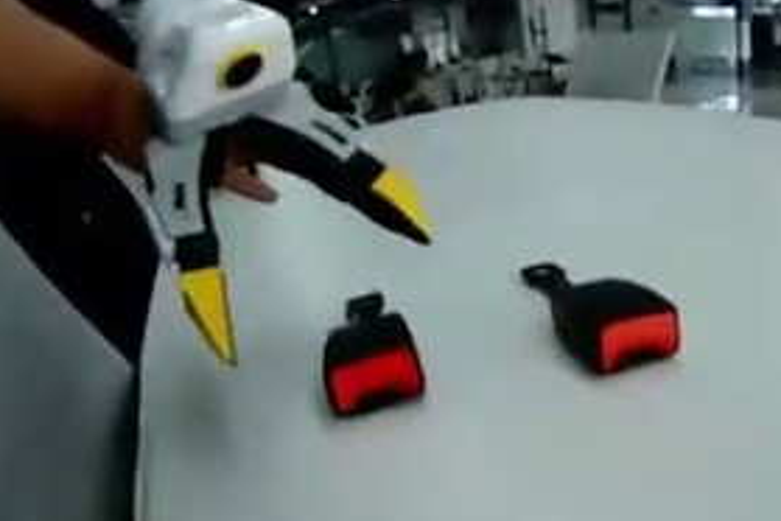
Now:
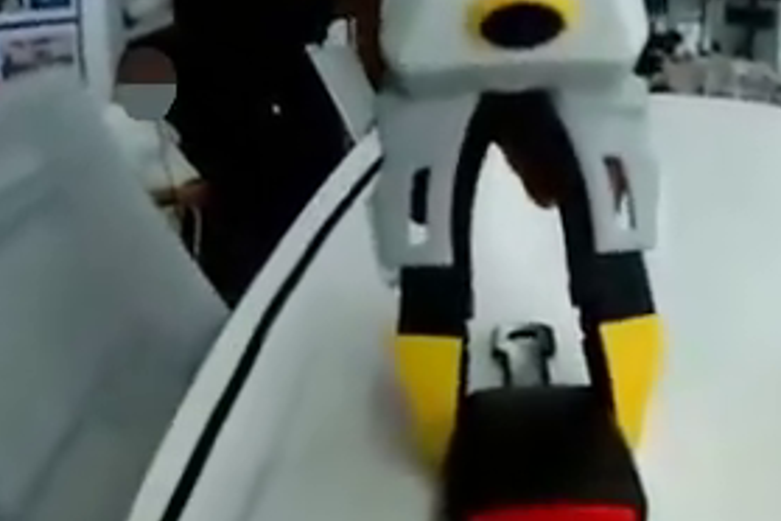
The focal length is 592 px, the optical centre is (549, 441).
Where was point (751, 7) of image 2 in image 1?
[492, 3]
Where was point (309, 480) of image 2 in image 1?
[237, 417]
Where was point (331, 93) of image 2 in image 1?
[133, 191]
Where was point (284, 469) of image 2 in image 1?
[220, 418]
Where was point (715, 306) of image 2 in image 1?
[460, 264]
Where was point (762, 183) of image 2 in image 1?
[500, 171]
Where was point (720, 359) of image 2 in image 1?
[465, 291]
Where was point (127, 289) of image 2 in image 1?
[69, 357]
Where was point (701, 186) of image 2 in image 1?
[450, 188]
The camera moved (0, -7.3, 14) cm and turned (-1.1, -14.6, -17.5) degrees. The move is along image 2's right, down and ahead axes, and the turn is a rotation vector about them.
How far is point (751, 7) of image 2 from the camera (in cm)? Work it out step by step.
Same point in image 1: (492, 3)
Lens distortion: too large to triangulate
Depth by eye ≈ 452.3 cm
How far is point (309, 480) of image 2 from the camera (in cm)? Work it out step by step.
Same point in image 1: (237, 417)
Lens distortion: too large to triangulate
Depth by eye ≈ 19.1 cm
